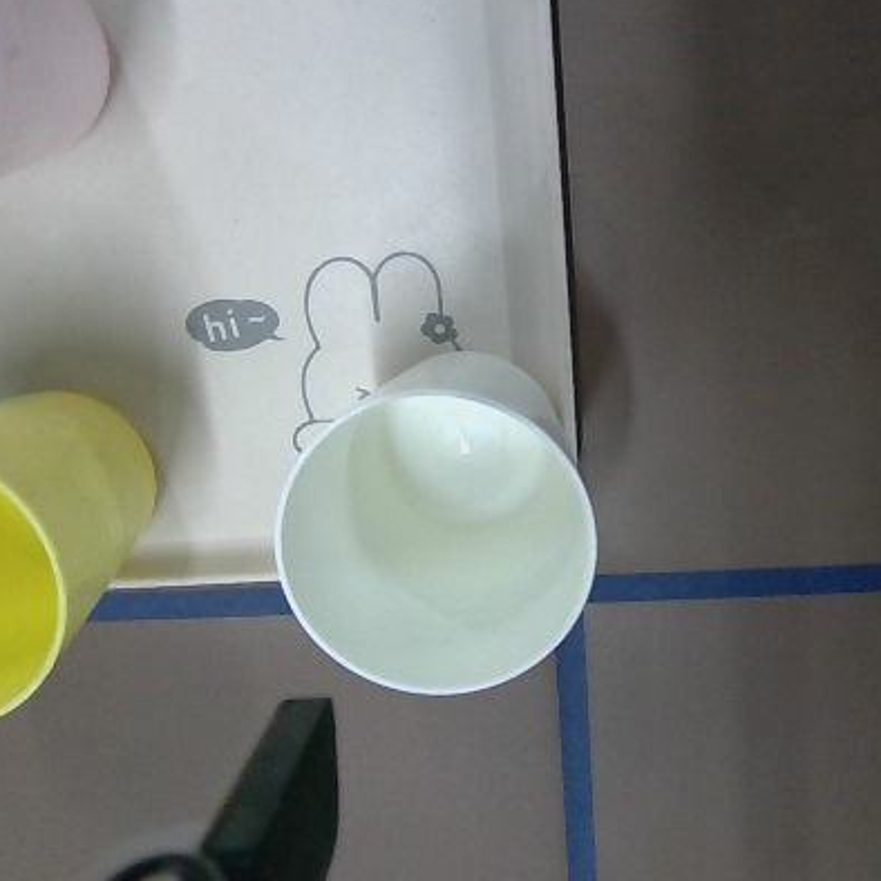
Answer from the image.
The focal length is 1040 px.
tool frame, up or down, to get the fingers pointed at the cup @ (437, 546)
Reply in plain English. To aim directly at the cup @ (437, 546), the end effector must shift, in its own frame, down.
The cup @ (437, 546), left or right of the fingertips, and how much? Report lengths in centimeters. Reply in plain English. 5.4 cm left to line up with the cup @ (437, 546).
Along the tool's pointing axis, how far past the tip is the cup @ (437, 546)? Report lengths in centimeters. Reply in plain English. Estimated 15.4 cm.
